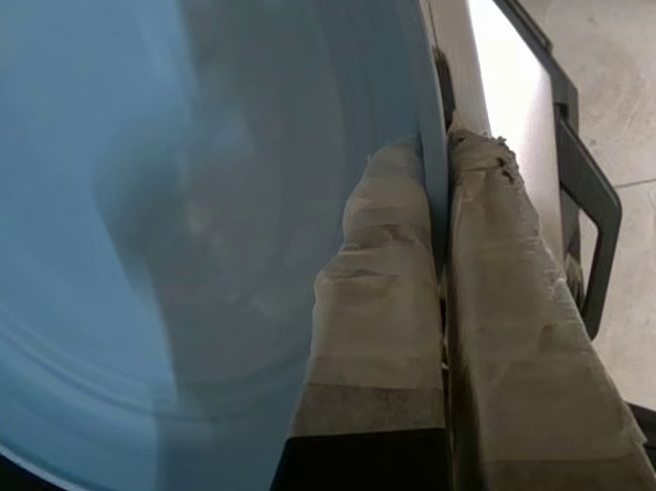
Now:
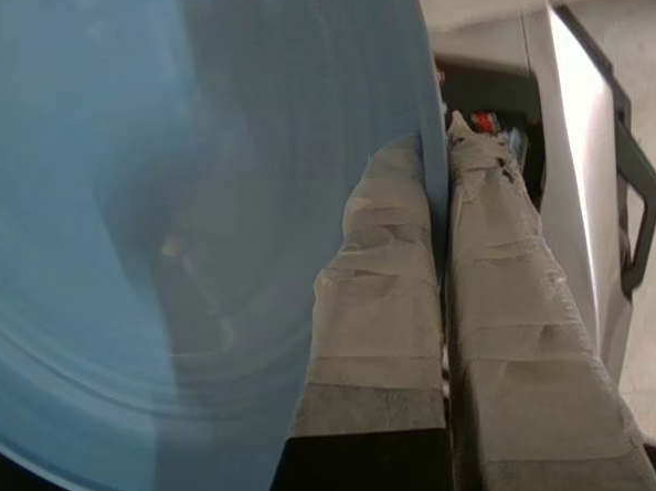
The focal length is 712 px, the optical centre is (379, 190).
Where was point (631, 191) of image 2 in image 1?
[580, 211]
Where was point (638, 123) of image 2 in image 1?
[590, 118]
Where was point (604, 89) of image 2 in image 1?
[542, 77]
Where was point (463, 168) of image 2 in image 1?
on the gripper
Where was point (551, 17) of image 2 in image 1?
out of view
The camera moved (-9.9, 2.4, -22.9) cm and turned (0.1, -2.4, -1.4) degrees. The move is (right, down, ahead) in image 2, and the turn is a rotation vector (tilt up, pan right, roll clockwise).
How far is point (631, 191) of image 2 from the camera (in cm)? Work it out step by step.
In image 1: (580, 211)
Lens distortion: small
With the camera's turn undone = (580, 211) rotated by (-0.1, 2.4, 1.4) degrees = (612, 218)
Shift in y = 218 − 191 = 27 px
Pixels from centre = 218 − 190 = 28 px
Depth = (focal length × move down − pixels from centre × move ahead) ÷ shift = (712 × 2.4 − 28 × (-22.9)) ÷ 27 = (1708.8 − (-641.2)) ÷ 27 = 2350 ÷ 27 = 87.0 cm
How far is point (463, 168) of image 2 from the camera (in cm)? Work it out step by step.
In image 1: it moves with the camera, so can't triangulate
Depth by eye ≈ 12.2 cm
